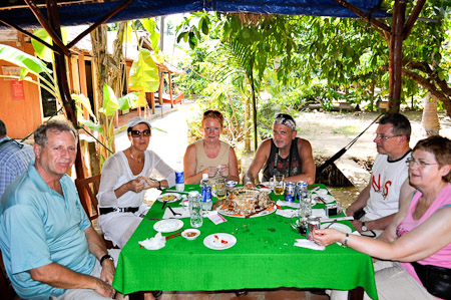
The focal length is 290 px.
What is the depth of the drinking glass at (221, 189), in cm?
273.4
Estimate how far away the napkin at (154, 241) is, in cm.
189.1
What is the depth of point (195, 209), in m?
2.23
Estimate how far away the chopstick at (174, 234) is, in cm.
202.7
